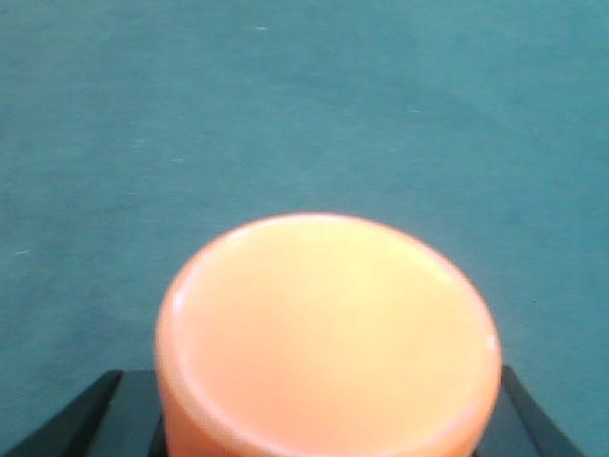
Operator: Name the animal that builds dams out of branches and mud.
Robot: The beaver
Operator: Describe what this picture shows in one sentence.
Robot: A rounded orange object with a pale, smooth end is seen close up between dark gripper fingers, above a dark teal surface with a few faint light specks.
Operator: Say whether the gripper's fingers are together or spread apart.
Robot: The gripper's fingers are spread apart.
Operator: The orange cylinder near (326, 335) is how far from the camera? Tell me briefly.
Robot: Somewhere near 3.2 inches.
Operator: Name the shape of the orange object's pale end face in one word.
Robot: Round
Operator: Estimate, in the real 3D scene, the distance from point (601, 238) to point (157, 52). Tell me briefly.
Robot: approx 16.0 inches
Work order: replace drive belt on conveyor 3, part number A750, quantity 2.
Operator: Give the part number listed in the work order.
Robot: The part number listed is A750.
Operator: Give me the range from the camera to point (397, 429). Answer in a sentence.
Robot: Its depth is about 2.8 inches.
